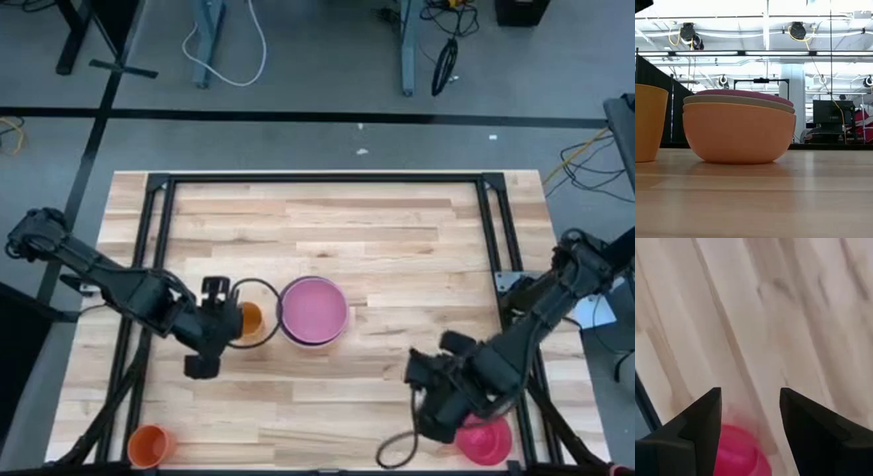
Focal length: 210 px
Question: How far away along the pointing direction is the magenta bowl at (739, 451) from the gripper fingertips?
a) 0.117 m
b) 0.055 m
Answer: a

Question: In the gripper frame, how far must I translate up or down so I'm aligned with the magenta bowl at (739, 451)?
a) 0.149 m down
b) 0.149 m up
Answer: a

